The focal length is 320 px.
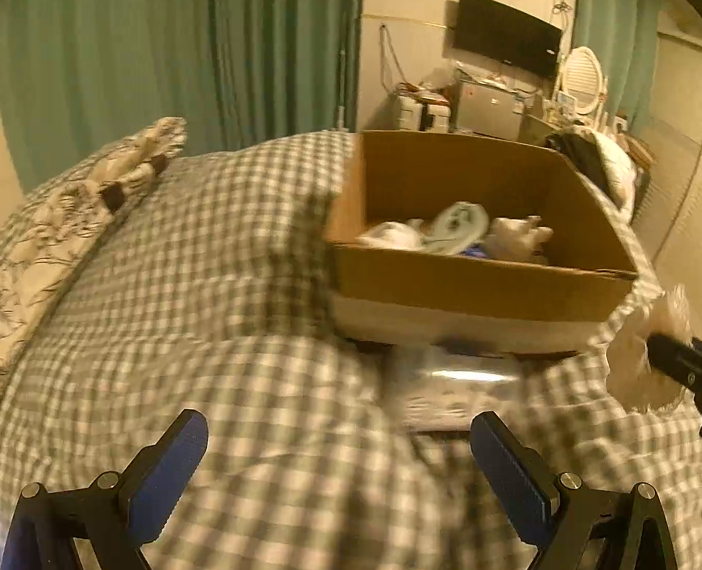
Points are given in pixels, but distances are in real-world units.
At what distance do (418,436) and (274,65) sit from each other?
7.210 feet

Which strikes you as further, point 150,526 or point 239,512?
point 239,512

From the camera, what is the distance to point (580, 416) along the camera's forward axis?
16.8cm

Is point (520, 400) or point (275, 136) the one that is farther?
point (275, 136)

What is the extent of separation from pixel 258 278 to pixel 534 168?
302 mm

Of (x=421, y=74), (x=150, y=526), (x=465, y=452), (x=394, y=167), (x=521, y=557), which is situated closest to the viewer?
(x=150, y=526)

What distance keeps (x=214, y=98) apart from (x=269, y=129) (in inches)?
18.14

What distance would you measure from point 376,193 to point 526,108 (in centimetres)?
209.3

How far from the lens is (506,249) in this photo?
266 millimetres

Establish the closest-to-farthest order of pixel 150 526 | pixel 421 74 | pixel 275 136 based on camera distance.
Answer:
pixel 150 526
pixel 421 74
pixel 275 136

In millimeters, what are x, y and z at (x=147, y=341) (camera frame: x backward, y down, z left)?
(-239, 46, 181)

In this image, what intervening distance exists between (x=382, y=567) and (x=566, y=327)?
0.192 metres

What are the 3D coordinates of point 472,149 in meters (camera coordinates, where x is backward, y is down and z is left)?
(-0.285, -0.140, -0.123)

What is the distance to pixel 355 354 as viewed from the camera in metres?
0.221

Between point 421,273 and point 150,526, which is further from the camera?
point 421,273

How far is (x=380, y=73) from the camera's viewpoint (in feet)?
5.572

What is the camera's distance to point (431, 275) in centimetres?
17.3

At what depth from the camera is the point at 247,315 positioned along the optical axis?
238mm

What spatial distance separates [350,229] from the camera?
9.28 inches

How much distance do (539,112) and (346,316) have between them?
7.184 ft

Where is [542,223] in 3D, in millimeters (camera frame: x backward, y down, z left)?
(-313, -76, -219)

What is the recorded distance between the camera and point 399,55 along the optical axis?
1.596m

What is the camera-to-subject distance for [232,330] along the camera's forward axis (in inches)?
9.08
